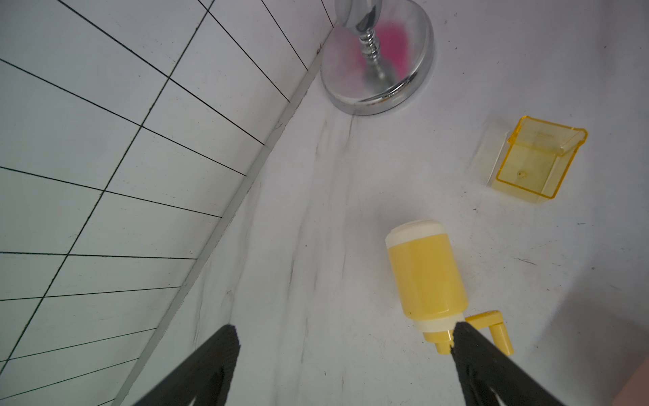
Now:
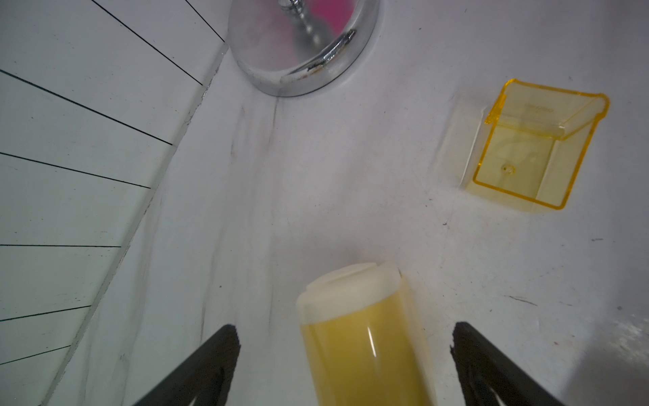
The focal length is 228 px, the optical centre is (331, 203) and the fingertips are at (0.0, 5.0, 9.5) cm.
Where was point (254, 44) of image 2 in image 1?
[341, 78]
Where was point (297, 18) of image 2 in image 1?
[372, 61]
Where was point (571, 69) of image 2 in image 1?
[571, 109]
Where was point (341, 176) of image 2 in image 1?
[400, 173]
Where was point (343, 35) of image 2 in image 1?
[408, 77]
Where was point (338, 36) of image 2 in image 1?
[404, 77]
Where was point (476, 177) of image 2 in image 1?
[498, 176]
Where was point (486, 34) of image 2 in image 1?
[511, 81]
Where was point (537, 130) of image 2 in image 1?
[545, 149]
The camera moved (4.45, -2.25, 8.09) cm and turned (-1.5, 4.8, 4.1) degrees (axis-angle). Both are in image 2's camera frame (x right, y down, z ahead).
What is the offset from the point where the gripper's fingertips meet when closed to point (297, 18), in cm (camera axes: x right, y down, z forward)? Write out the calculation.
Match in image 1: (372, 61)
Lens distortion: small
Without the rotation = (372, 61) rotated by (1.5, -4.8, -4.1) degrees = (343, 52)
Parallax in x = 343 - 297 = 46 px
Pixels from centre = 343 - 331 = 12 px
Depth = (focal length × move right - pixels from centre × move ahead) / parallax = (228 × 4.45 - 12 × 8.09) / 46 = (1014.6 - 97.08) / 46 = 917.52 / 46 = 19.9 cm
Right of the camera ≈ -3.0 cm
Down from the camera ≈ -15.2 cm
Offset = (right, down, depth) - fingertips = (-3.0, -15.2, 19.9) - (0.0, 5.0, 9.5) = (-3.0, -20.2, 10.4) cm
Between the fingers? no
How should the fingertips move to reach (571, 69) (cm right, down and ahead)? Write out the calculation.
Match in image 1: (571, 109)
Lens distortion: small
Without the rotation = (571, 109) rotated by (1.5, -4.8, -4.1) degrees = (530, 94)
Parallax in x = 530 - 571 = -41 px
Pixels from centre = 530 - 331 = 199 px
Depth = (focal length × move right - pixels from centre × move ahead) / parallax = (228 × 4.45 - 199 × 8.09) / (-41) = (1014.6 - 1609.91) / (-41) = -595.31 / (-41) = 14.5 cm
Right of the camera ≈ 15.3 cm
Down from the camera ≈ -8.0 cm
Offset = (right, down, depth) - fingertips = (15.3, -8.0, 14.5) - (0.0, 5.0, 9.5) = (15.3, -13.0, 5.0) cm
Between the fingers? no
